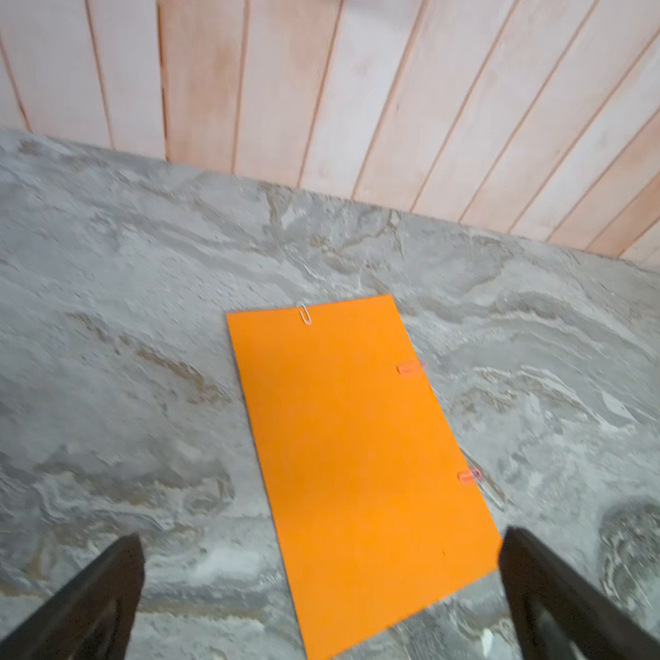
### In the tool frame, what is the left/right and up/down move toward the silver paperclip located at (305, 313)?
14 mm to the left, 35 mm down

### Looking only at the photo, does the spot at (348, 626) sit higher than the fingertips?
no

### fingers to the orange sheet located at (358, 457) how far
163 mm

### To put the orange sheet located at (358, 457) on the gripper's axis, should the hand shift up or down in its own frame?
down

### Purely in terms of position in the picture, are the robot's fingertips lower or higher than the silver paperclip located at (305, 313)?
lower

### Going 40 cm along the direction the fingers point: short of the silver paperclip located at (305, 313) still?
no

